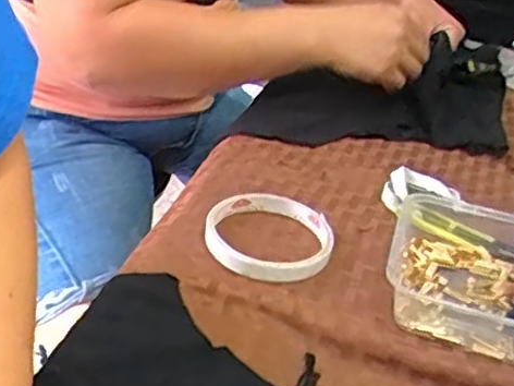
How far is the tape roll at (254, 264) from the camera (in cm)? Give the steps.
Edge pixels: (204, 238), (334, 238)
Physical size: about 8.8 cm
Size in pixels = 334 - 204 = 130 px
Focal length: about 690 px
Distance from the camera = focal length * physical size / size in pixels = 690 * 8.8 / 130 = 46.7 cm
